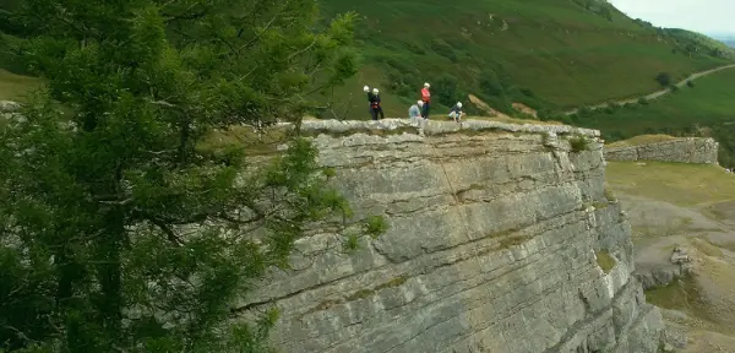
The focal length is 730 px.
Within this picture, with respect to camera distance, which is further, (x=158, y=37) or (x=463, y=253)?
(x=463, y=253)

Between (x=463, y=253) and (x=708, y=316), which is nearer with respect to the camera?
(x=463, y=253)

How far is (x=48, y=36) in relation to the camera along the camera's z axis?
9.93 meters

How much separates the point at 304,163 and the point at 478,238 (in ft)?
38.3

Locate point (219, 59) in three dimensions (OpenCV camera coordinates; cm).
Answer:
(-221, -175, 1092)

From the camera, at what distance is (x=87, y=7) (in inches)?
379

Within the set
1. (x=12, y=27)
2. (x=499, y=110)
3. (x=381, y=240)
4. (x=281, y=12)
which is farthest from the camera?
(x=499, y=110)

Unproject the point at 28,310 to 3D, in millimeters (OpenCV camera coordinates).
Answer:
(-4798, 1900, 10328)

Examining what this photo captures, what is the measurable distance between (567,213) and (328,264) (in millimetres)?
12960

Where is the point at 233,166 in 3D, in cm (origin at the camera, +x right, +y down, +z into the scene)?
(-199, -15, 1082)

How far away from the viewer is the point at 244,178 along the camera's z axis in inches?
482

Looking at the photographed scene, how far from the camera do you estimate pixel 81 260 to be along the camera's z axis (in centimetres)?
973

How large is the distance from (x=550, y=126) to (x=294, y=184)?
1816cm

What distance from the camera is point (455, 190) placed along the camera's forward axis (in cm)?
2106

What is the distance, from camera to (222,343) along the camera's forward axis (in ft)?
35.5

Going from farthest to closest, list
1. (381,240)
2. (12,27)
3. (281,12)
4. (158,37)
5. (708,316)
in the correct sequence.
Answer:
(708,316), (381,240), (12,27), (281,12), (158,37)

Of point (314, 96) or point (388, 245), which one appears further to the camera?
point (388, 245)

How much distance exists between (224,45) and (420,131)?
31.8ft

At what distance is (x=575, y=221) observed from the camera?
88.4 ft

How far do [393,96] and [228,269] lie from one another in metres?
40.0

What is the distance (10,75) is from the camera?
22141 millimetres

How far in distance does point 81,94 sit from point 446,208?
1270 centimetres

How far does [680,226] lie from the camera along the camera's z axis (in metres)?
51.0
